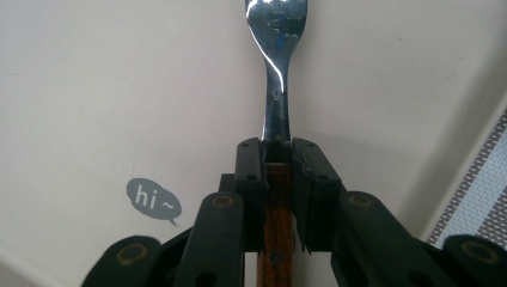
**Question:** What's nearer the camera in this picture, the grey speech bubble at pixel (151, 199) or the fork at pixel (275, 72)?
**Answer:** The fork.

